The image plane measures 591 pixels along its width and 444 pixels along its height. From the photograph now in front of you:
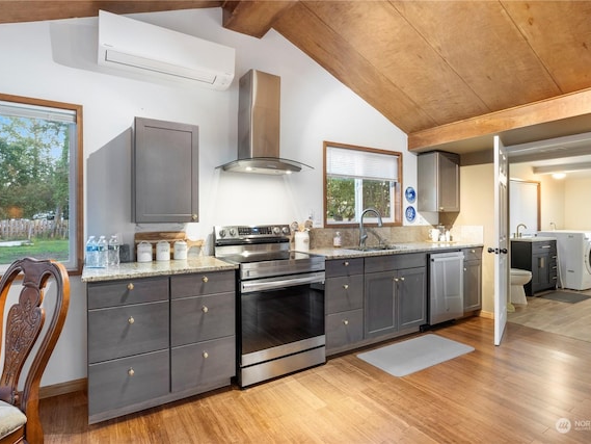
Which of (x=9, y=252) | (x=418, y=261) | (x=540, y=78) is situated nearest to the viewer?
(x=9, y=252)

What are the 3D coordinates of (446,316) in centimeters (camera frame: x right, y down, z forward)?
(172, 108, 384)

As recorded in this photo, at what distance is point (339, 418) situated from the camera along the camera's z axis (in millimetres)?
2148

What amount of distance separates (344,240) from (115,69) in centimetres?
267

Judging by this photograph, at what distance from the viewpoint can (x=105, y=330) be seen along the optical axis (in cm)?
208

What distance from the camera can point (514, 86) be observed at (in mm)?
3033

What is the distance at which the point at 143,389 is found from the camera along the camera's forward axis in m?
2.19

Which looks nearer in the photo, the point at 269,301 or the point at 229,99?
the point at 269,301

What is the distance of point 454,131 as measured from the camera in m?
3.83

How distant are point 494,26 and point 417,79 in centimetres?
89

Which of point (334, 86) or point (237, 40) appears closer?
point (237, 40)

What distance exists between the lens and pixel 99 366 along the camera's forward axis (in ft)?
6.76

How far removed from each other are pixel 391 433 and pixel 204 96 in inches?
115

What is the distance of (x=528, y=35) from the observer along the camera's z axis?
8.38 feet

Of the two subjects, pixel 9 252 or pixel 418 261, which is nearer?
pixel 9 252

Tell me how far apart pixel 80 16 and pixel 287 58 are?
180 cm

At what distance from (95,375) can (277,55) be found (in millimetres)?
3131

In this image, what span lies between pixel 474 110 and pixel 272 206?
2344 mm

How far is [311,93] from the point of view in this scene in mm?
3649

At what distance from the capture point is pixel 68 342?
8.18 feet

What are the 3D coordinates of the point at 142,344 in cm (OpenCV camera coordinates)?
(-98, 78, 219)

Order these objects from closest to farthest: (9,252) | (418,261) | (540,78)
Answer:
(9,252) < (540,78) < (418,261)

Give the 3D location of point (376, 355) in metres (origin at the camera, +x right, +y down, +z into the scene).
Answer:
(0.75, 1.22, 3.11)
